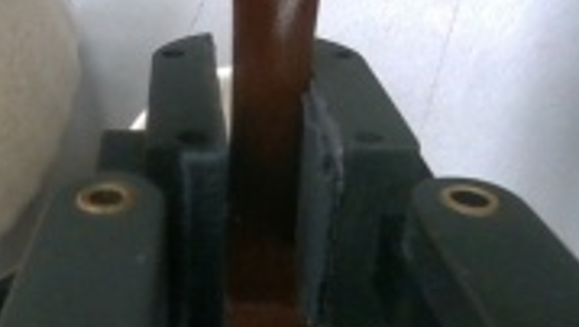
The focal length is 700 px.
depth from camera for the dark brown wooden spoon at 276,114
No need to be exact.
107 millimetres
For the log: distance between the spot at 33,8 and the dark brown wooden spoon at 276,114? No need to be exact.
120 millimetres
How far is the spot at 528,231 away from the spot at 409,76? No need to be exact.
170 millimetres
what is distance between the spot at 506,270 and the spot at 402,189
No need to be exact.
21 millimetres
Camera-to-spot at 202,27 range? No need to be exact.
264 millimetres
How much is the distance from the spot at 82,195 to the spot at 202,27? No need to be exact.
192 millimetres
